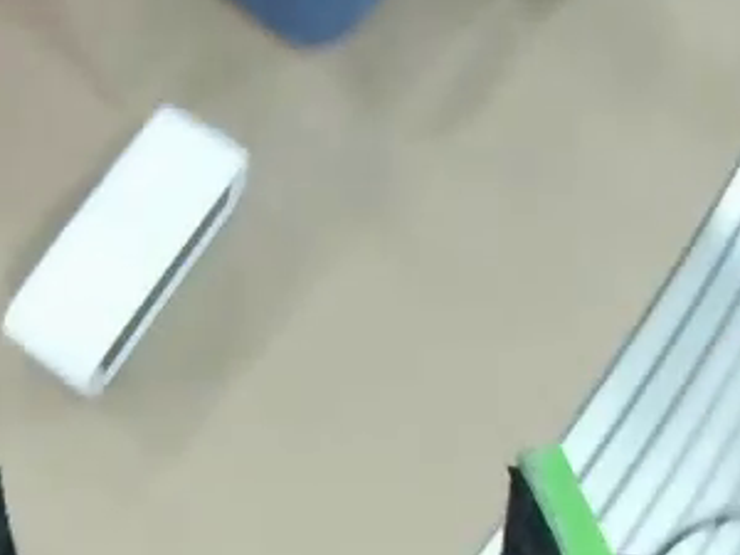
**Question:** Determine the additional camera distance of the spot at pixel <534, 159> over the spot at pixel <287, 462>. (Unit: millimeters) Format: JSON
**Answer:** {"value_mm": 70}

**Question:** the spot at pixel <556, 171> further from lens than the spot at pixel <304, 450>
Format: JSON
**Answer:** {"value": true}

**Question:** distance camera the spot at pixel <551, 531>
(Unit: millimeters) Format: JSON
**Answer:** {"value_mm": 121}

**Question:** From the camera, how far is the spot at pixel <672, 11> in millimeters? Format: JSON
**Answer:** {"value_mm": 569}

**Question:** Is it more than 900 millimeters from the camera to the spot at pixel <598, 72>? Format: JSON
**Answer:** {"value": false}

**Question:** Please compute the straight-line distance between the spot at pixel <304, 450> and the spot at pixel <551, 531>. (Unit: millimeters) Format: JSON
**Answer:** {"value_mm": 338}

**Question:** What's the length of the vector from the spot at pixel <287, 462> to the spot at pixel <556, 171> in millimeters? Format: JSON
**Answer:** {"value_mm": 228}

